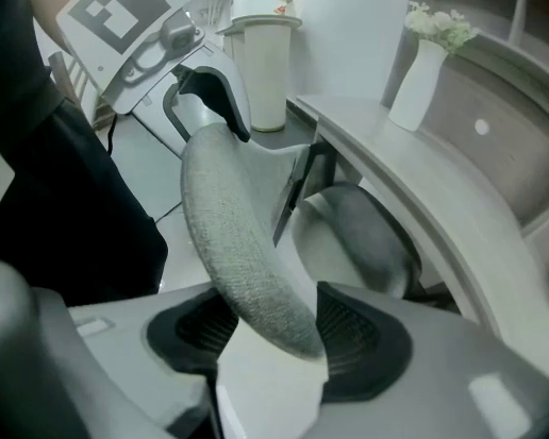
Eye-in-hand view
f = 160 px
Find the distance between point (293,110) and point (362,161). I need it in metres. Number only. 1.348
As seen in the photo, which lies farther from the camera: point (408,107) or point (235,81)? point (408,107)
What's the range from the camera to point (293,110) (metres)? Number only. 1.317
